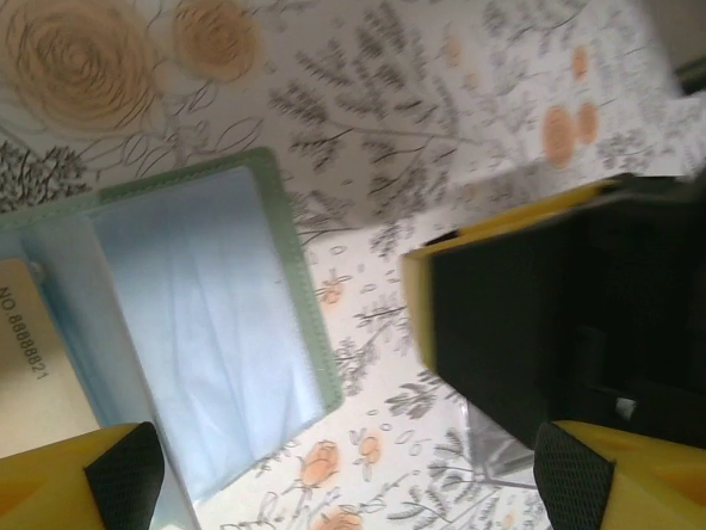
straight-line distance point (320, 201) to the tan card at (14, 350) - 10.8 cm
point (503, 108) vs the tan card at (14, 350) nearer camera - the tan card at (14, 350)
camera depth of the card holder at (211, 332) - 14.6 cm
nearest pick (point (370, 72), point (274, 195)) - point (274, 195)
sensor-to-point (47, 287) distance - 11.7 cm
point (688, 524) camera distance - 5.8 cm
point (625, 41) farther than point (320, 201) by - 16.2 cm
